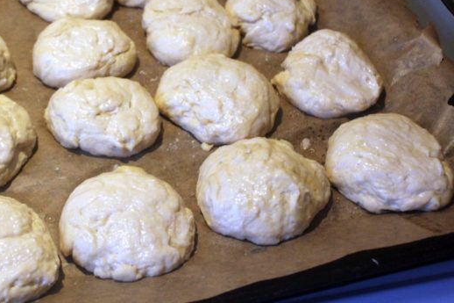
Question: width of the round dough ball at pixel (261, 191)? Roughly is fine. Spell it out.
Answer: nine centimetres

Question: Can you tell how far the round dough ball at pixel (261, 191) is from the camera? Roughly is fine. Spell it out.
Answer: sixty-one centimetres

